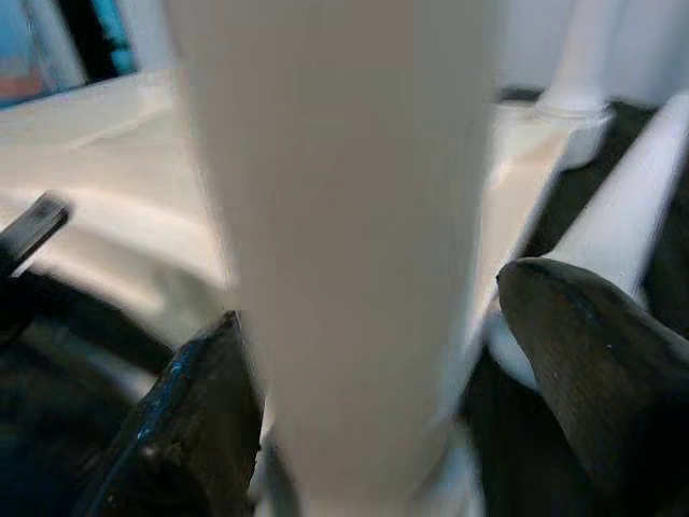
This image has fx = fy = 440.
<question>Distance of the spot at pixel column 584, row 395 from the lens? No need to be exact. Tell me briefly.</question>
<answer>6 centimeters or so.</answer>
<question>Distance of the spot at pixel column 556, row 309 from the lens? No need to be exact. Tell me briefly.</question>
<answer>8 centimeters or so.</answer>
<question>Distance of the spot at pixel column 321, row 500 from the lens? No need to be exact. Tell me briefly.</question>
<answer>8 centimeters or so.</answer>
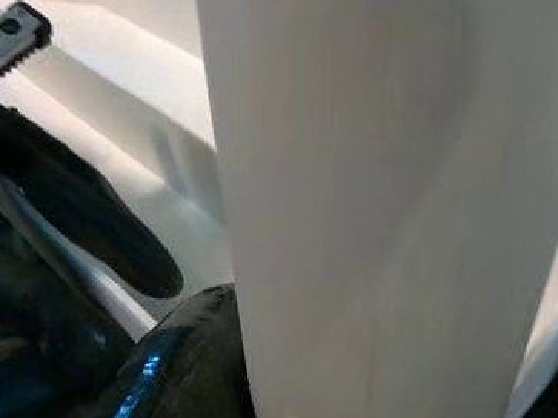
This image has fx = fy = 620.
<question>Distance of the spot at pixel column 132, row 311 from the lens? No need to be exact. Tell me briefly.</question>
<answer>18 centimeters or so.</answer>
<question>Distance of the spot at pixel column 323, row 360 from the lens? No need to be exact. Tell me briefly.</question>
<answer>6 centimeters or so.</answer>
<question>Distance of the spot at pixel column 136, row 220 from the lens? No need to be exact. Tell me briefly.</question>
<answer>19 centimeters or so.</answer>
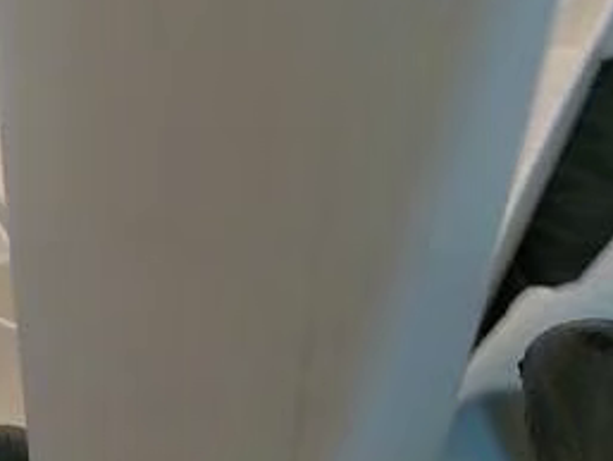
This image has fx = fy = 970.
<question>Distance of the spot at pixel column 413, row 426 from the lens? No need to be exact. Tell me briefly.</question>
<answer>7 centimeters or so.</answer>
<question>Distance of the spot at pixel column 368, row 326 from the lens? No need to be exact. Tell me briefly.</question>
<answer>6 centimeters or so.</answer>
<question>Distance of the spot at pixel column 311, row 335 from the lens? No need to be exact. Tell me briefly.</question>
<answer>6 centimeters or so.</answer>
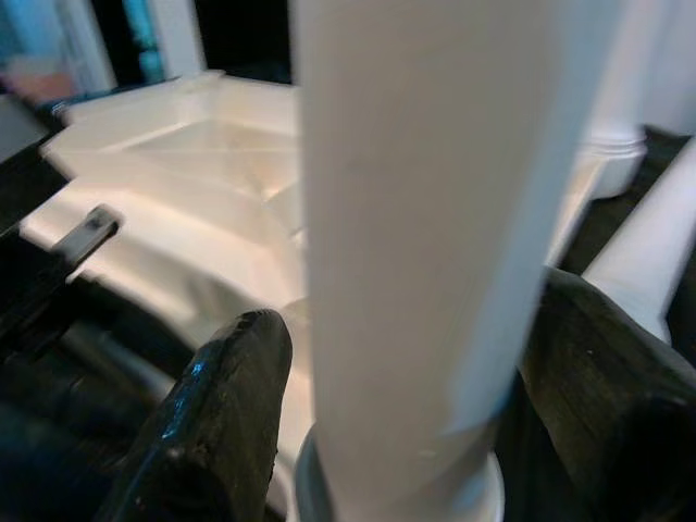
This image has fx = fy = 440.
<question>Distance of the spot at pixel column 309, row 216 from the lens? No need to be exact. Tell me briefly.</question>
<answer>7 centimeters or so.</answer>
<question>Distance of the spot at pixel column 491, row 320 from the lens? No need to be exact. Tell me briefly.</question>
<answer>7 centimeters or so.</answer>
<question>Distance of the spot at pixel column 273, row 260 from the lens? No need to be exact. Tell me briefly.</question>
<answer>28 centimeters or so.</answer>
